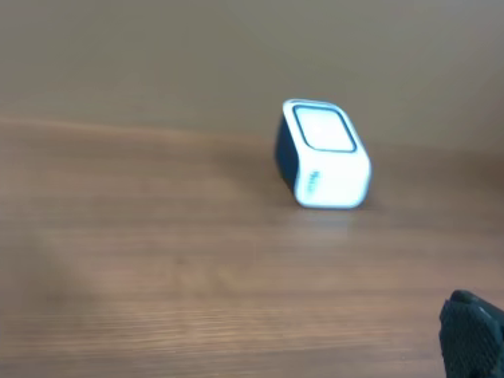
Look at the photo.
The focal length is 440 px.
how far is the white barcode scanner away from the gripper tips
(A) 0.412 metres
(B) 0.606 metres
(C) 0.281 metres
(A) 0.412 metres
